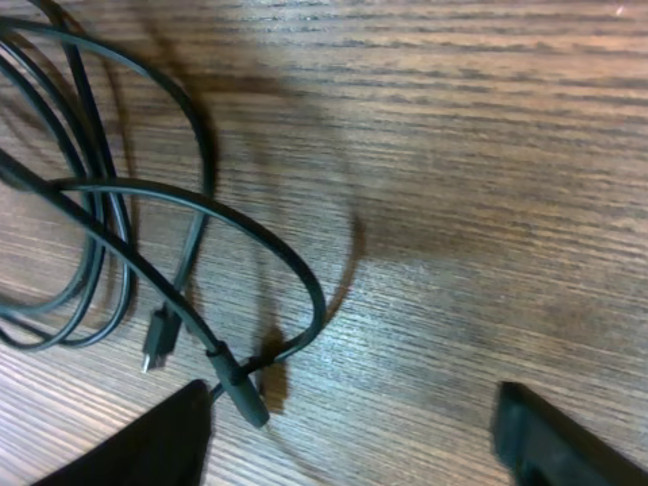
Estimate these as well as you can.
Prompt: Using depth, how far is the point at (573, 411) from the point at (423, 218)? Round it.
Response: About 6 centimeters

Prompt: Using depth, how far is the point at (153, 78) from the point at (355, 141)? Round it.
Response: About 6 centimeters

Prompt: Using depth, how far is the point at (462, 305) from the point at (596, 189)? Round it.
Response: About 4 centimeters

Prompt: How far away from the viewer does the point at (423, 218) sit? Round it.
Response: About 10 centimeters

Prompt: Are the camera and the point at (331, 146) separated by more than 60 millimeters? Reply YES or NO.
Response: YES

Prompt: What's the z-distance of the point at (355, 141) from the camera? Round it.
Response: About 10 centimeters

